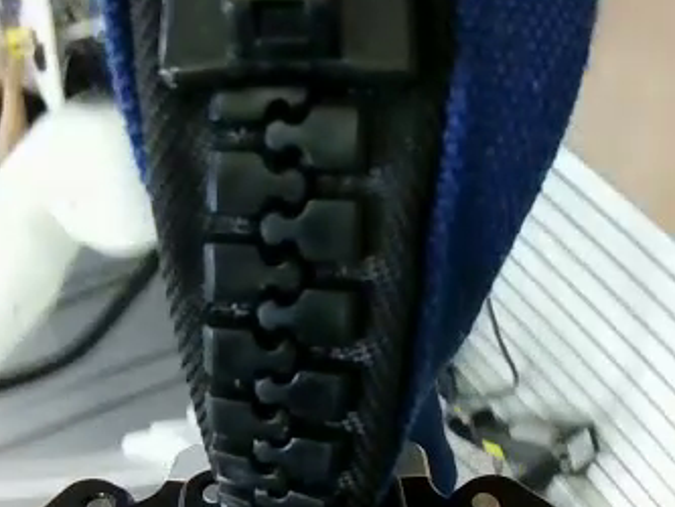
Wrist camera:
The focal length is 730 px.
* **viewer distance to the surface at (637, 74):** 0.370 meters
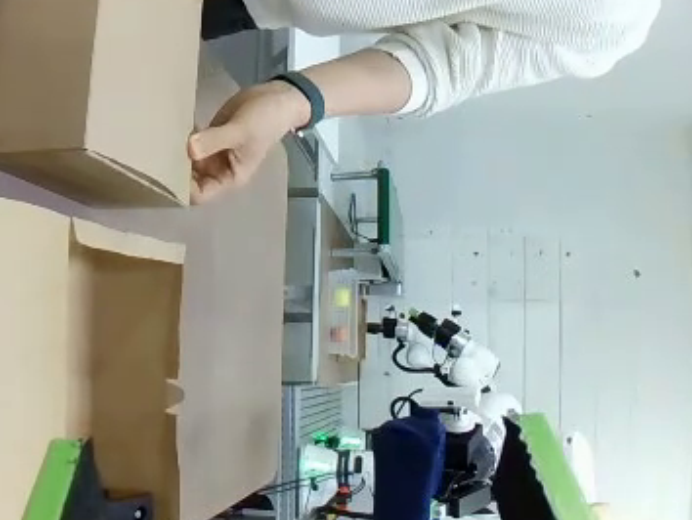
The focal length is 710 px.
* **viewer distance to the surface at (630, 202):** 3.534 meters
